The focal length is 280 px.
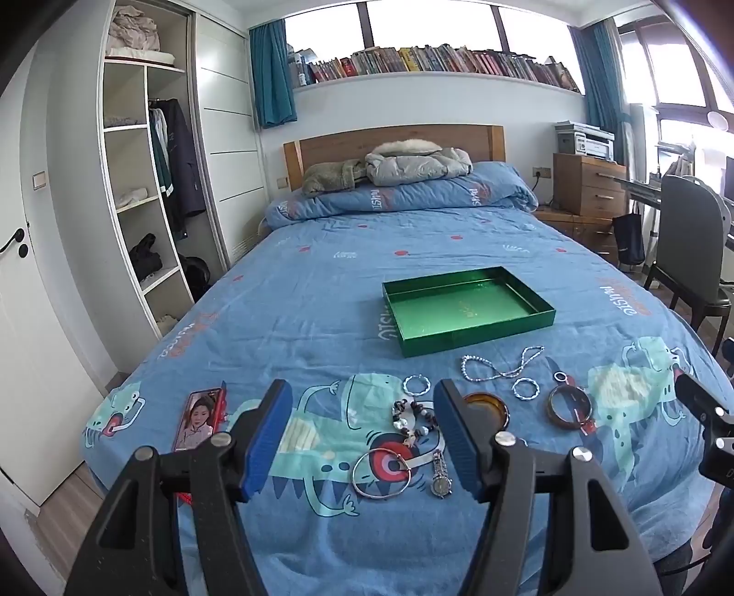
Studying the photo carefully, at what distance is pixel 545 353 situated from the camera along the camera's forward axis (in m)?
0.390

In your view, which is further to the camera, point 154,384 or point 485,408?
point 154,384

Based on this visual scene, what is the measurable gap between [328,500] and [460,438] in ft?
0.859

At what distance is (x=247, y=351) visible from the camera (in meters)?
0.521

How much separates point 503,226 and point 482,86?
4.277ft

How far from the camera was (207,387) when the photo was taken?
0.444 meters

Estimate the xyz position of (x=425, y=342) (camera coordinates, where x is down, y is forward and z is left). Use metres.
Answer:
(0.053, 0.431, -0.097)

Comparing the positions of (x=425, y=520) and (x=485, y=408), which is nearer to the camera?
(x=425, y=520)

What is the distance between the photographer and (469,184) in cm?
136.2

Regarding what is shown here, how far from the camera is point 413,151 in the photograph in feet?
4.663

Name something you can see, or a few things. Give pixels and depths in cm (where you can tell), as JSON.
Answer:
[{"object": "beaded bracelet", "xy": [410, 416]}, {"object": "silver necklace", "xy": [493, 373]}, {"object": "thin silver bangle", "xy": [382, 472]}, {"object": "empty green tray", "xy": [468, 308], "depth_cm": 53.7}, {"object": "watch", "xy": [441, 474], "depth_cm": 27.3}, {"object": "red case", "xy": [199, 417], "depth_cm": 37.9}]

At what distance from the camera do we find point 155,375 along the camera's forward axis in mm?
486

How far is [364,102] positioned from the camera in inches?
62.33

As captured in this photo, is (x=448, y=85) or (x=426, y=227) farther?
(x=448, y=85)

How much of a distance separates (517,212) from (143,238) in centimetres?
194.1

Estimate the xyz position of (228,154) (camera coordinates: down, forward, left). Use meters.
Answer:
(-0.963, 1.415, 0.840)

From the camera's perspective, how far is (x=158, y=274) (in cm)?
108.5

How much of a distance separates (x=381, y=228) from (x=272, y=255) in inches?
18.43
